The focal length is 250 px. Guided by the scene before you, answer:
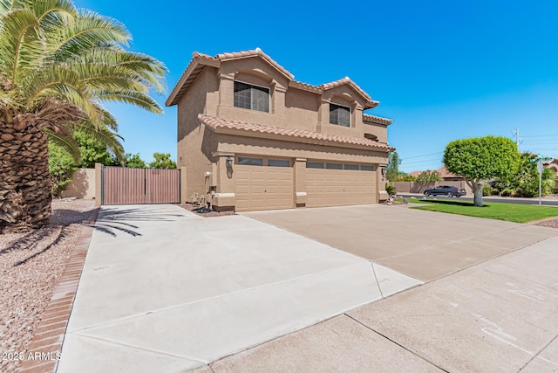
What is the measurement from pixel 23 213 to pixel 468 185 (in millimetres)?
45180

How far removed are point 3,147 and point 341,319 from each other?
8.84 meters

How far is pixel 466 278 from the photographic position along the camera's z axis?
14.0 feet

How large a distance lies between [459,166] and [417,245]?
13288 mm

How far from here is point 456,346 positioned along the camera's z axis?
2.52 m

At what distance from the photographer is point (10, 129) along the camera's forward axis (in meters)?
6.41

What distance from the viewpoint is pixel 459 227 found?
8789 mm

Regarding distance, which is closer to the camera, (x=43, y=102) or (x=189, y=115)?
(x=43, y=102)

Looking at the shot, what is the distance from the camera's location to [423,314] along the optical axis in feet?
10.3

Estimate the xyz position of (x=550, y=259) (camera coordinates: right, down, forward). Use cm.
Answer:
(596, 159, 549)

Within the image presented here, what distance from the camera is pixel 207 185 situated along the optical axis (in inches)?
471

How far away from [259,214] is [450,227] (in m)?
7.22

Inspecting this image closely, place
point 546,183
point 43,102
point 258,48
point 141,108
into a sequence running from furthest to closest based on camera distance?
point 546,183, point 258,48, point 141,108, point 43,102

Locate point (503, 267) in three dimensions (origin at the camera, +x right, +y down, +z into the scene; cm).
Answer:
(433, 156, 482)

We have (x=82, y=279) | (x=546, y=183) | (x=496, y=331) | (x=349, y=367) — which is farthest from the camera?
(x=546, y=183)

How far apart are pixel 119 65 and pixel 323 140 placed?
9587 mm

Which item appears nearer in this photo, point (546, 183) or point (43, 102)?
point (43, 102)

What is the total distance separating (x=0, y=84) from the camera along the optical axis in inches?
250

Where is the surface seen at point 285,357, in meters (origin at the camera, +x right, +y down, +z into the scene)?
(0.06, 1.59, 2.33)

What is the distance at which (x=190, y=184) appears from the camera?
1482 centimetres

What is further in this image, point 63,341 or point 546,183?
point 546,183

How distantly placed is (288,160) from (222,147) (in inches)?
142

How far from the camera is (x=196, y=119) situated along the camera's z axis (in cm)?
1377
